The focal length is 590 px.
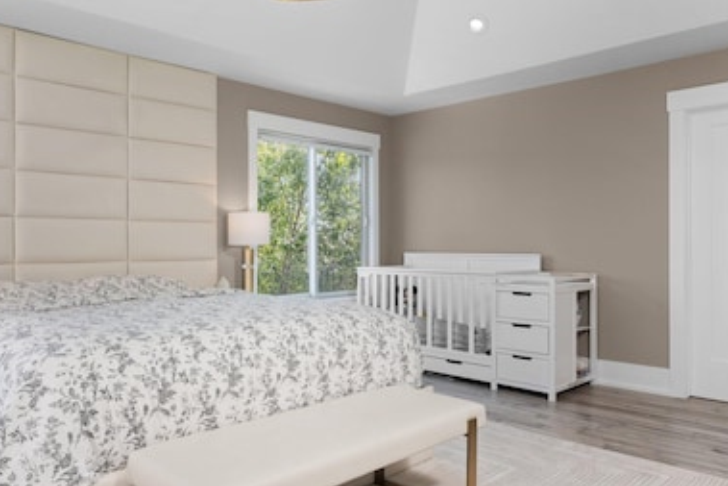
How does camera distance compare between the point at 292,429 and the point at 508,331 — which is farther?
the point at 508,331

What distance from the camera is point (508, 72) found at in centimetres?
463

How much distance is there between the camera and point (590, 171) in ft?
16.0

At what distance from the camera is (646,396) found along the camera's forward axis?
4453 mm

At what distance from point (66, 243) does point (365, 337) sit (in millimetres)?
2071

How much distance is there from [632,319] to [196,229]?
3.30 meters

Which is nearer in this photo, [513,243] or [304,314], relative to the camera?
[304,314]

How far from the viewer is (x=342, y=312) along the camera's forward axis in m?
2.76

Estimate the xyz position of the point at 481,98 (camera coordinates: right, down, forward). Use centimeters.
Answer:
(101, -129, 548)

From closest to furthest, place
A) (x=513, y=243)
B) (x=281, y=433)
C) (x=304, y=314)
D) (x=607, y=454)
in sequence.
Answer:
(x=281, y=433), (x=304, y=314), (x=607, y=454), (x=513, y=243)

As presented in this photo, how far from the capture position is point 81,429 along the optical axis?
1.65 meters

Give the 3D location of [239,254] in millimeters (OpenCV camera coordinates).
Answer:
(-1019, 95, 4618)

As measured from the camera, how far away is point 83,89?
140 inches

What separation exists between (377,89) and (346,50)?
0.59m

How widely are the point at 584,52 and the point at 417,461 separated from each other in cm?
296

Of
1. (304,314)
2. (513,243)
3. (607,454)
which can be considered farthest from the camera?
(513,243)

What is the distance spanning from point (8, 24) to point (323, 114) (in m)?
2.76

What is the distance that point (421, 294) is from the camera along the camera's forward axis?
16.0 feet

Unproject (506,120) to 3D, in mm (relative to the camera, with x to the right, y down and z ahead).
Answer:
(1191, -1059, 5324)

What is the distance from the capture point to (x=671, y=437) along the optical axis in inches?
139

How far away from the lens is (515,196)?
17.4 feet

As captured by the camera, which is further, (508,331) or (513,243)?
(513,243)

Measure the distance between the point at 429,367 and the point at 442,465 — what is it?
2.01 meters
